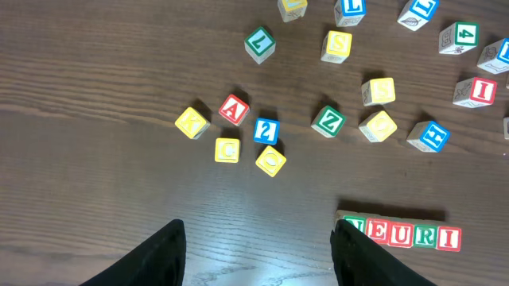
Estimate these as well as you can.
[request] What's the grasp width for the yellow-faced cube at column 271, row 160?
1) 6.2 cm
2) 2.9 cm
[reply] 2
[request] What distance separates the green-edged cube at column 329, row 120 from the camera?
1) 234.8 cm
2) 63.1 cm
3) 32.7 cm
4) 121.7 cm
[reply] 3
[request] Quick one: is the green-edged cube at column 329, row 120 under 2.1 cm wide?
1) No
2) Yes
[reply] 1
